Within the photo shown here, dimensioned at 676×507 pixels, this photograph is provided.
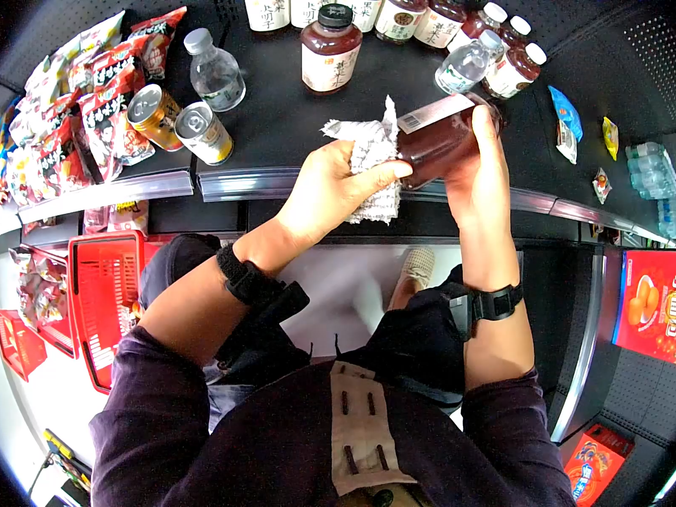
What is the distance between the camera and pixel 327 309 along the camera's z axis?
751mm

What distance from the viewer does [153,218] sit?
66.8 cm

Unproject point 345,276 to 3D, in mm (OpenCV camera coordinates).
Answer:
(22, 67, 755)

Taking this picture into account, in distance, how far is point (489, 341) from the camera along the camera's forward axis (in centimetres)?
25.6

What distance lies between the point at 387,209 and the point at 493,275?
0.136 meters

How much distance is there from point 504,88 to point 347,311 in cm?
70.8

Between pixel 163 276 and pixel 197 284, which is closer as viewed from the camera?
pixel 197 284

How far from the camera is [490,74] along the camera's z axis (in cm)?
34.7

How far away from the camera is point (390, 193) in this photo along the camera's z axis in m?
0.232

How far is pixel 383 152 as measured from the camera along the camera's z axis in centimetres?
21.6

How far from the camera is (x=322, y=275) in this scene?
74.0cm

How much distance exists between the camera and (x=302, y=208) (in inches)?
9.46

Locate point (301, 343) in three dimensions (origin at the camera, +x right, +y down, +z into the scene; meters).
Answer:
(-0.112, 0.272, 0.750)

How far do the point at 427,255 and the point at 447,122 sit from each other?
0.614 m

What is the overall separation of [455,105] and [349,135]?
11.1 centimetres

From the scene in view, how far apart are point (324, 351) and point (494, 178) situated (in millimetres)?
687

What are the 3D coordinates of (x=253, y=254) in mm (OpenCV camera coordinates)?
(-80, 0, 238)

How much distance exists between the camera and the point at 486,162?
211mm

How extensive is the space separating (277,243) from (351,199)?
0.259ft
